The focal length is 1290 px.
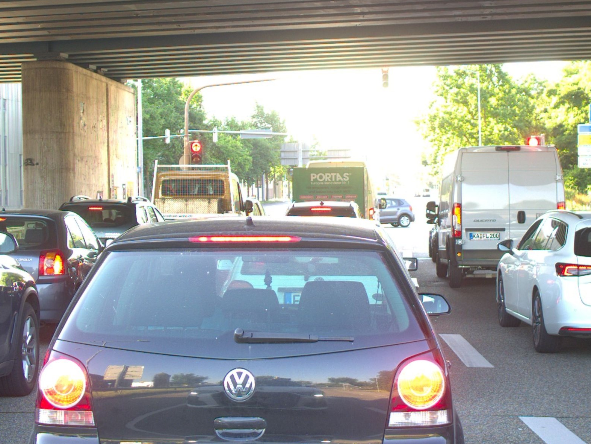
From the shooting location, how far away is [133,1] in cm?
2290

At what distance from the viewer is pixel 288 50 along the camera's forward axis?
3160 cm

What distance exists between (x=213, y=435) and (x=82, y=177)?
26.6 meters

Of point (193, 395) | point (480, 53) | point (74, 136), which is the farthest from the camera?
point (480, 53)

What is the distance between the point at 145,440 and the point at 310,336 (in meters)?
0.66

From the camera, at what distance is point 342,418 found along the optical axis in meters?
4.33

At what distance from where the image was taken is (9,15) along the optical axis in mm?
24270

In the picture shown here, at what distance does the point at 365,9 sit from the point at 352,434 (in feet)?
68.2

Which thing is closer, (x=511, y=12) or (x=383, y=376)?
(x=383, y=376)

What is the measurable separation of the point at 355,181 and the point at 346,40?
334 centimetres

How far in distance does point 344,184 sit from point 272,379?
961 inches

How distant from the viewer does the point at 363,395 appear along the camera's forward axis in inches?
175

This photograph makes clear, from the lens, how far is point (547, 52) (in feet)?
109

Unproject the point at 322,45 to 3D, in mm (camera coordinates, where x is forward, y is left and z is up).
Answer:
(30381, -644, 4140)

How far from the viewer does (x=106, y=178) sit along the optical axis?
108 ft

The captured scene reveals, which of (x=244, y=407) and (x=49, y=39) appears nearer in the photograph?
(x=244, y=407)

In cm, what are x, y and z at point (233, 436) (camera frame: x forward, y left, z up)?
(436, 21, -72)

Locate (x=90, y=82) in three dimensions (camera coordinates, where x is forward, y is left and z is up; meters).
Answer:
(31.28, 4.99, 3.38)

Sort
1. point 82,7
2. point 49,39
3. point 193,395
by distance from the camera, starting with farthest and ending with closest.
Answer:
point 49,39 > point 82,7 > point 193,395

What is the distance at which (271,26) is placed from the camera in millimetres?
26945

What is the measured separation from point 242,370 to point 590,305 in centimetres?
843

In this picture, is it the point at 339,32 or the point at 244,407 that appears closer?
the point at 244,407

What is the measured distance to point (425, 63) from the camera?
35924 millimetres
